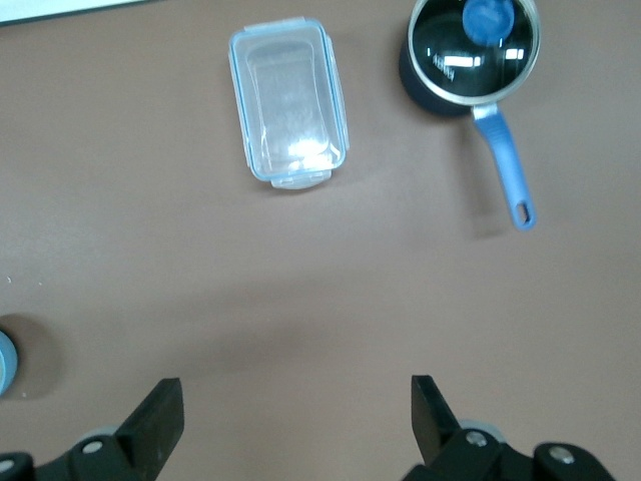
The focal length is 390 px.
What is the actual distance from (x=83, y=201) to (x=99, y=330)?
202mm

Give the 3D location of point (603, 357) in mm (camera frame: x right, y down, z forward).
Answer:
(442, 181, 605)

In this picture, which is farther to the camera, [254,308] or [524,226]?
[254,308]

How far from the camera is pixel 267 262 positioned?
0.599m

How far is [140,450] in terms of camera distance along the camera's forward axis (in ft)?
0.379

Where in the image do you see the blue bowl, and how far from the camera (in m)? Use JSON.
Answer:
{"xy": [5, 362], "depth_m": 0.557}

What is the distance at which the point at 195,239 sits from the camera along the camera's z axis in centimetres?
59.8

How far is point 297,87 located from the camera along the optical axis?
0.535 meters

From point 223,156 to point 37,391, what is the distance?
1.563ft

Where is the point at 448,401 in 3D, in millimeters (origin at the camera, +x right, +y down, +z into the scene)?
(197, 251, 608)

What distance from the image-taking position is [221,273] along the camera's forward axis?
600 millimetres

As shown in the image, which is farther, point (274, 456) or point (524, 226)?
point (274, 456)

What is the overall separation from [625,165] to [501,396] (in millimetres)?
405

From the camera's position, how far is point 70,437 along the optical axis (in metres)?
0.614

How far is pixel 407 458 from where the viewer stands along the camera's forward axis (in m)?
0.613

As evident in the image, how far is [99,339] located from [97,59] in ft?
1.414

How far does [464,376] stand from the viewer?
606 millimetres
